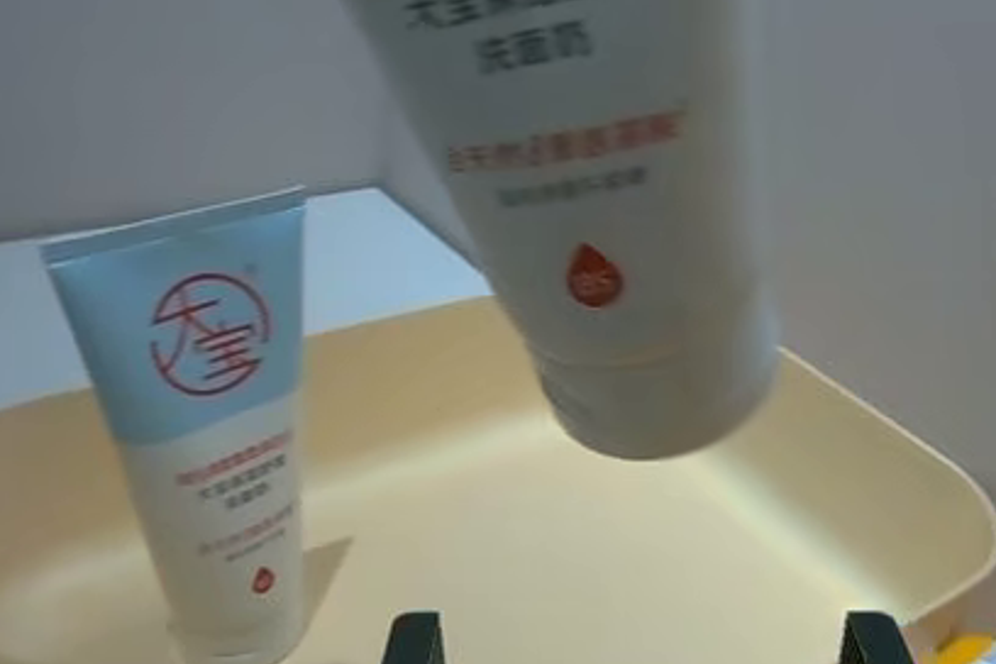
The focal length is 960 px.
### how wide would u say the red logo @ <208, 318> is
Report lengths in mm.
about 33 millimetres

